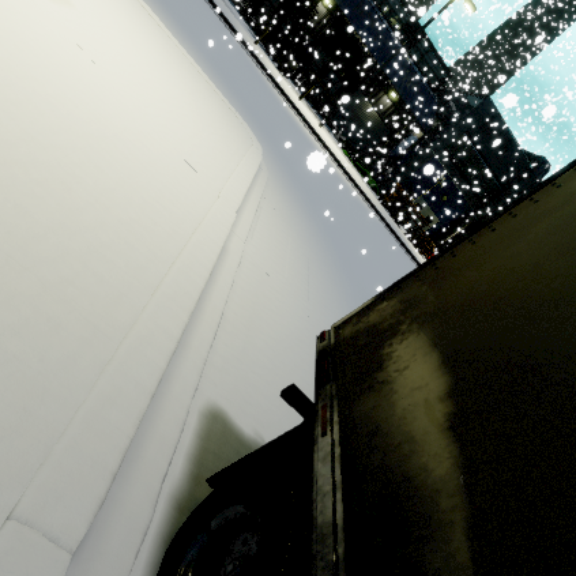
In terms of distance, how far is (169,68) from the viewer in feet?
26.9

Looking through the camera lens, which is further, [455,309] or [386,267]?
[386,267]

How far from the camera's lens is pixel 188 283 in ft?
12.7

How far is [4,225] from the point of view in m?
2.60

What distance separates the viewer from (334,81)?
42709mm

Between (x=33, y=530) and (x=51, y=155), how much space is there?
114 inches

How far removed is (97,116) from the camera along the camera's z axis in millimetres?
4596

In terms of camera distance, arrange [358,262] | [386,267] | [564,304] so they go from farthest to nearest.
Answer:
[386,267] > [358,262] > [564,304]

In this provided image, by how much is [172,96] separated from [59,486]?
6.79m

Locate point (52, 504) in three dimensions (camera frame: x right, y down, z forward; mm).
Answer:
(-1041, 956, 1735)

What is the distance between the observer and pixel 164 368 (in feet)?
9.53

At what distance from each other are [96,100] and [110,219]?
1.99 meters

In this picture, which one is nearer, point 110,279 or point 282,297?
point 110,279

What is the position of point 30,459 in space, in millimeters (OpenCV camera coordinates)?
(-1177, 783, 1809)

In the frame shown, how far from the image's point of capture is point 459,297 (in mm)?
2363

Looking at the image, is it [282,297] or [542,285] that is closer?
[542,285]

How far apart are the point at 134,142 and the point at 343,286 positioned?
6052 mm

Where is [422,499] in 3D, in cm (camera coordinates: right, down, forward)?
(47, 76, 153)

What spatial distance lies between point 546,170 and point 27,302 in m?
42.0

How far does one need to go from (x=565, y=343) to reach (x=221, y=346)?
3097 mm

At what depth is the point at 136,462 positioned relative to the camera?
8.22ft

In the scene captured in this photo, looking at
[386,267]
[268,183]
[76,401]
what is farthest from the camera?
[386,267]

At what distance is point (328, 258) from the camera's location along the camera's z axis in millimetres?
10495
